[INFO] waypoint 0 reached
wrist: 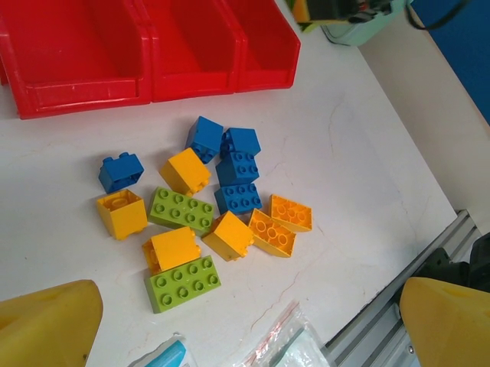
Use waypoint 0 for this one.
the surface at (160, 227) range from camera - 0.301 meters
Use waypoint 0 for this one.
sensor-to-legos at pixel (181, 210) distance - 0.301 meters
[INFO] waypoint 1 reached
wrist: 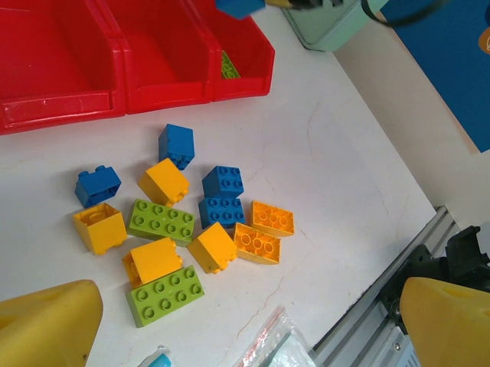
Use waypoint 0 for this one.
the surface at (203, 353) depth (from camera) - 0.277 meters
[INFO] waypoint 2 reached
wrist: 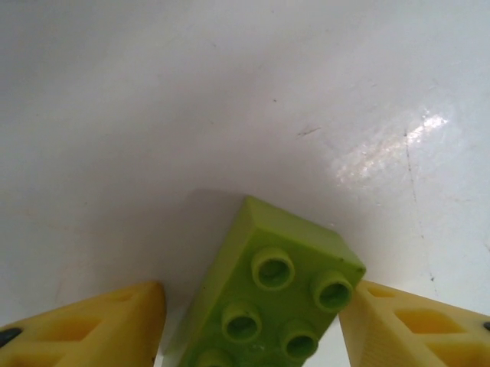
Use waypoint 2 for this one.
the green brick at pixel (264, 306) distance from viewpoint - 0.068 meters
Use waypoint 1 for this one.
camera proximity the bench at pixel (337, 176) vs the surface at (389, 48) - The bench at pixel (337, 176)
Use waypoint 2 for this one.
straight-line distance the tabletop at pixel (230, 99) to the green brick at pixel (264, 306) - 0.050 meters
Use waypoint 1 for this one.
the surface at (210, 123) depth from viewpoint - 0.423 meters
